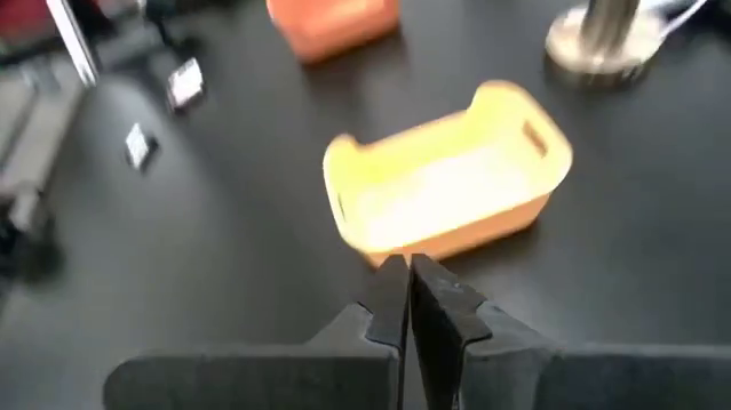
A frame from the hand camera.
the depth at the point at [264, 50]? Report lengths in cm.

50cm.

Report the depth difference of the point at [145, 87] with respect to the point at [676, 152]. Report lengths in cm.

21cm.

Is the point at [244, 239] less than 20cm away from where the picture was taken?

No.

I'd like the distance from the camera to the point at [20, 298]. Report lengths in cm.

37cm.

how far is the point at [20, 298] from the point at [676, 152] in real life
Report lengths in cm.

62cm.

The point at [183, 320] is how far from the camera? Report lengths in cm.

32cm.

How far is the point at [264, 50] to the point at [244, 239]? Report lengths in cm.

29cm.

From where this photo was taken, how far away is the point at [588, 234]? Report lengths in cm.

28cm.

